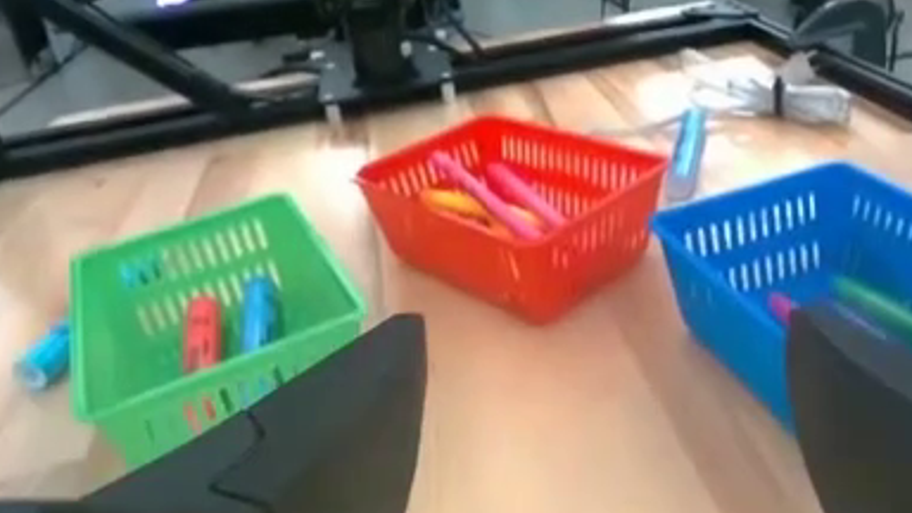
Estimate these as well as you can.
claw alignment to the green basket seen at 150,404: 153mm to the left and 110mm down.
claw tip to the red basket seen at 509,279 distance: 273mm.
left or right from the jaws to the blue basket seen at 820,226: Right.
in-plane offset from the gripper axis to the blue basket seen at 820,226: 132mm to the right and 87mm down.
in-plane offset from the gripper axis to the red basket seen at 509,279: 24mm to the left and 109mm down.
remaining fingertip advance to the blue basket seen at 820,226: 263mm.
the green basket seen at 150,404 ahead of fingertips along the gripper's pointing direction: 143mm.
